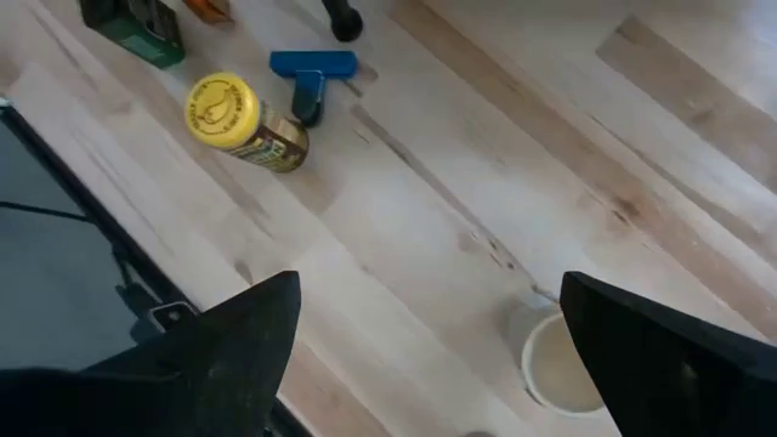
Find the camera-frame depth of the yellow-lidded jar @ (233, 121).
Around 25.2 centimeters.

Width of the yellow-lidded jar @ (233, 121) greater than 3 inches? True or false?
False

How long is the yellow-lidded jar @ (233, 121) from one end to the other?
Roughly 10.6 centimeters at its longest.

